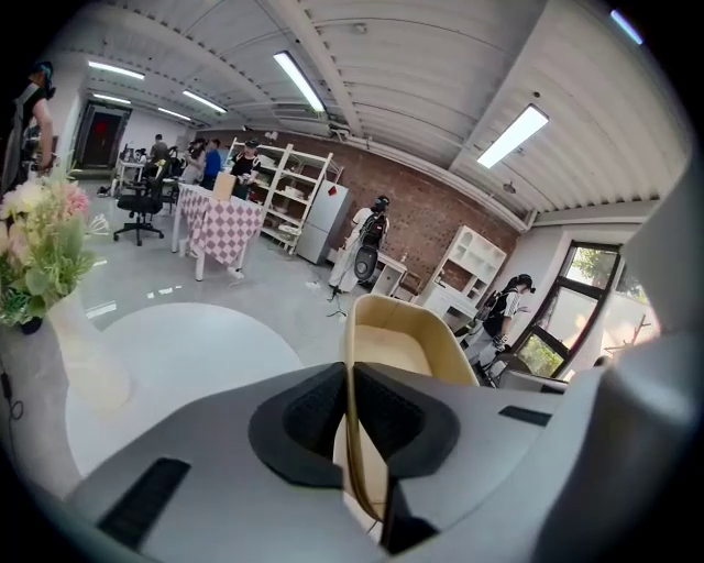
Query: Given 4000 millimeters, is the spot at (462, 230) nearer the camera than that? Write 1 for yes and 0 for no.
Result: 1
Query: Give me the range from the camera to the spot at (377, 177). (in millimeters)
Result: Its depth is about 2815 millimeters.
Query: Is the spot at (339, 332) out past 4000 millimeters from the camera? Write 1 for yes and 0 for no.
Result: 0
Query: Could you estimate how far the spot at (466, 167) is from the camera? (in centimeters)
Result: About 208.1 centimeters.
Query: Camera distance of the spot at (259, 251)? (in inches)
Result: That's 96.1 inches.
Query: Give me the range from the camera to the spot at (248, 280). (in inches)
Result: It's about 65.0 inches away.
